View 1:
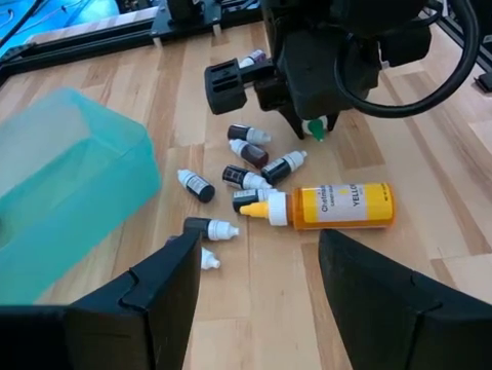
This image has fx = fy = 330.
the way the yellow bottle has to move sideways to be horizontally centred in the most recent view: left.
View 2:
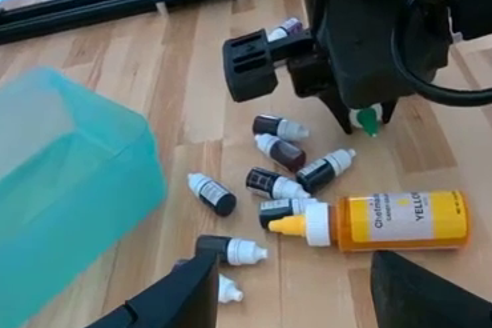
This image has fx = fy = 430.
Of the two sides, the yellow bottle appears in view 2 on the right.
